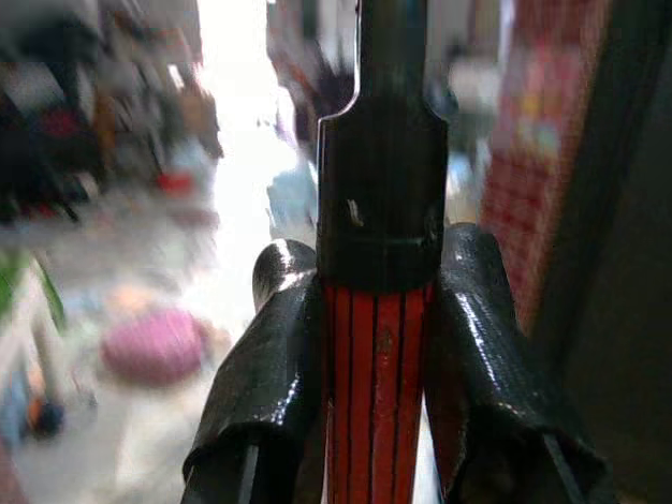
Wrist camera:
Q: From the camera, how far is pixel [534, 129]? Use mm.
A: 723
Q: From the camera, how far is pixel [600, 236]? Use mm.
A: 779
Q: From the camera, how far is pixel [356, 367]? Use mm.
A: 82
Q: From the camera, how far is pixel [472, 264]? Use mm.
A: 82
